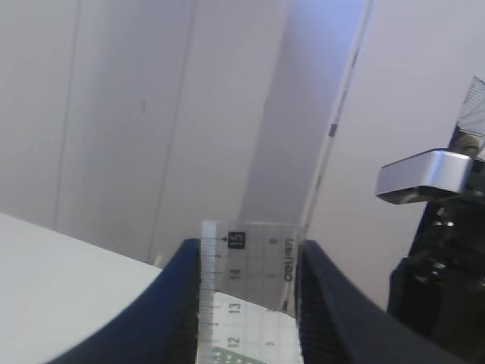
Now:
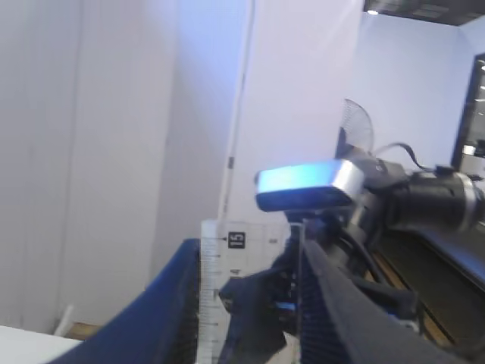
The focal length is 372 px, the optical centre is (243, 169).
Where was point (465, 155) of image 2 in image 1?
out of view
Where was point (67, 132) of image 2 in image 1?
[173, 89]
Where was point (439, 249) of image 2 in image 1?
out of view
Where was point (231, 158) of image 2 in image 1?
[334, 125]
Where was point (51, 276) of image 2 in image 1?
[148, 224]
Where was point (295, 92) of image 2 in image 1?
[416, 57]
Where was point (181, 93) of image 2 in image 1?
[286, 56]
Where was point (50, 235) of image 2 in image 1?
[150, 186]
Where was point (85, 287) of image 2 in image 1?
[175, 239]
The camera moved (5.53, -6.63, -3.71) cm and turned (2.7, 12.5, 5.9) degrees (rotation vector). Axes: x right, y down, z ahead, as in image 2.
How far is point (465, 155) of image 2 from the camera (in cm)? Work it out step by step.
Same point in image 1: out of view, so can't triangulate
Depth ~ 434.2 cm
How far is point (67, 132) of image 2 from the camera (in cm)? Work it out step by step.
Same point in image 1: (173, 89)
Lens distortion: small
Without the rotation = (173, 89) rotated by (-2.7, -12.5, -5.9) degrees = (77, 115)
Disparity in y = 115 - 132 = -17 px
Pixels from centre = 115 - 169 = -54 px
Depth = (focal length * move down - pixels from centre * move ahead) / disparity = (372 * (-6.63) - (-54) * (-3.71)) / (-17) = (-2466.36 - 200.34) / (-17) = -2666.7 / (-17) = 156.9 cm
